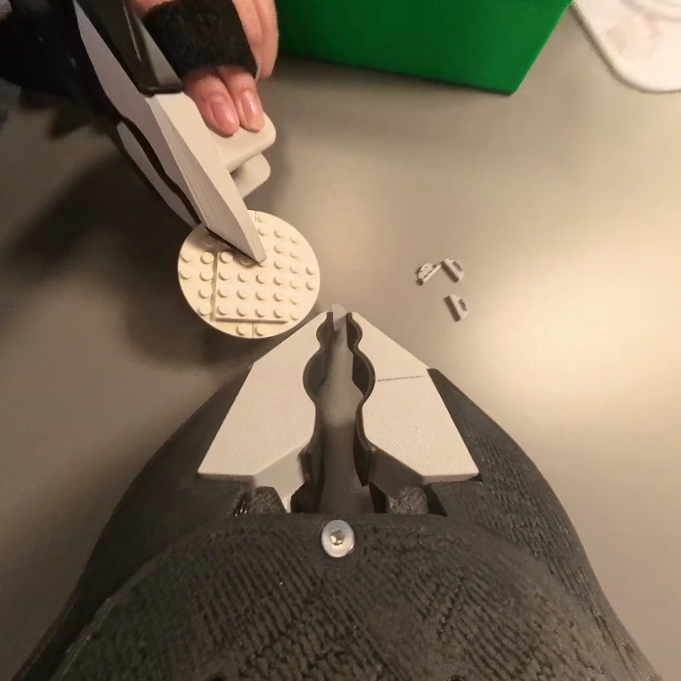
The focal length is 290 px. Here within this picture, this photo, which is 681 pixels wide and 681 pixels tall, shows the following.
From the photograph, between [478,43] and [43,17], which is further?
[478,43]

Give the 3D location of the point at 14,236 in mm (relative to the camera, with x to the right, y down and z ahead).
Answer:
(-203, -64, 177)

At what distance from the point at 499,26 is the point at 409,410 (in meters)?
0.256

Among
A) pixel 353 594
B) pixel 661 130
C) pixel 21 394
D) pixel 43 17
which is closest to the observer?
pixel 353 594

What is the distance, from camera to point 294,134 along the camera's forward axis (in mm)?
206

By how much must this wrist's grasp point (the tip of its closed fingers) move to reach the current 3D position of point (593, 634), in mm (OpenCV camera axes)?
(37, 57, -111)

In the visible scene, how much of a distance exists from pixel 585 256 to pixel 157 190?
0.826ft

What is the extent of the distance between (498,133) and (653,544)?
0.841 ft

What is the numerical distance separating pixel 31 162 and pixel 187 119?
183 mm

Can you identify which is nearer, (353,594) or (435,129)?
(353,594)

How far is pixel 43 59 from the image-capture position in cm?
19.2

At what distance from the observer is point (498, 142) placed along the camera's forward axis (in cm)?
20.5

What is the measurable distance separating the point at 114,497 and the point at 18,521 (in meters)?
0.042

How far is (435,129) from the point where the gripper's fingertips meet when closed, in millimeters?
166

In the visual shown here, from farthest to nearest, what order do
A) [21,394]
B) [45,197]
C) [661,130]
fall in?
1. [661,130]
2. [45,197]
3. [21,394]

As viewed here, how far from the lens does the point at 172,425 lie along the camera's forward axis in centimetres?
14.3

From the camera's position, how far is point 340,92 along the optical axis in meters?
0.220

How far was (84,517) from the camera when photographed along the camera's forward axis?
130 mm

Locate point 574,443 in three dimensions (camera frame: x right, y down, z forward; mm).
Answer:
(116, 51, 142)

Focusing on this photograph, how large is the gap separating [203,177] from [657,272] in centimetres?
25.3

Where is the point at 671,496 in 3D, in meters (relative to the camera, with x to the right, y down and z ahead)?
(0.156, 0.073, 0.135)

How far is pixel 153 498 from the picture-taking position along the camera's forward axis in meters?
0.060

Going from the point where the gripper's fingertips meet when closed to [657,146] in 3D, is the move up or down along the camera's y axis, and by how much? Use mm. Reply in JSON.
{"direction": "up", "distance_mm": 125}

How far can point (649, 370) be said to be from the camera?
0.154 metres

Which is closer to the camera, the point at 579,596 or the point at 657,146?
the point at 579,596

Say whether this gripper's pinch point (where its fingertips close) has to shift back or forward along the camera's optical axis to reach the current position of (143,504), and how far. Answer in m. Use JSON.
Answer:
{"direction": "back", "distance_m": 0.094}

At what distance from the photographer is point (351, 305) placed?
0.165 m
